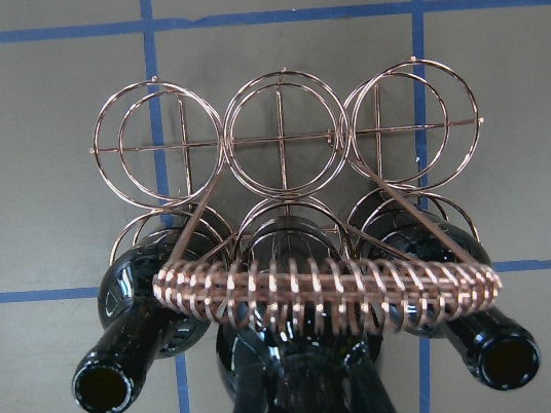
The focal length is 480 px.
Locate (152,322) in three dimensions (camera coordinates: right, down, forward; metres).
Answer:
(-0.060, 0.056, 0.230)

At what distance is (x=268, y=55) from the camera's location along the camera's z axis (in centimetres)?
42.4

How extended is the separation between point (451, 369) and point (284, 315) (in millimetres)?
405

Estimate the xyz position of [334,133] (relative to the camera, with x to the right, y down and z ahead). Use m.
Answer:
(0.053, -0.066, 0.430)

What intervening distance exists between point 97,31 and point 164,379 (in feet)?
1.09

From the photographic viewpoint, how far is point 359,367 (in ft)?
0.50

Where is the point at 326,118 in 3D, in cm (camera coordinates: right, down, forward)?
(4.6, -8.0, 43.2)

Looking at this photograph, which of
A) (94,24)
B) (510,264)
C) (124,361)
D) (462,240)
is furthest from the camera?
(510,264)

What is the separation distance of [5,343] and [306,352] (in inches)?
16.68

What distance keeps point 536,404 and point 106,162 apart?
481 millimetres

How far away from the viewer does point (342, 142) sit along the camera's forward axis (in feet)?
1.41

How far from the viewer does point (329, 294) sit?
119 mm

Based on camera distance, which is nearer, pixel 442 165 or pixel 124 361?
pixel 124 361

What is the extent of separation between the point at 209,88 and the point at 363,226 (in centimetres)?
19.0

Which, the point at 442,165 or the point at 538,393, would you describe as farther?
the point at 538,393

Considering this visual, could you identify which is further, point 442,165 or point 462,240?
point 442,165

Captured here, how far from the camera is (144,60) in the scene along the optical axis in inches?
16.73

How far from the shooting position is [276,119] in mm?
431

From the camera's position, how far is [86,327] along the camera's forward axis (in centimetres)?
45.9

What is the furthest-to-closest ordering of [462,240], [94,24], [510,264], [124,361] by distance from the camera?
[510,264] > [94,24] > [462,240] > [124,361]

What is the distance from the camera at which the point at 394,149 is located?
1.429 ft

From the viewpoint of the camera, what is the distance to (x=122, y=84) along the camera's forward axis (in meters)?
0.43

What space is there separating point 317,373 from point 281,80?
0.32 metres
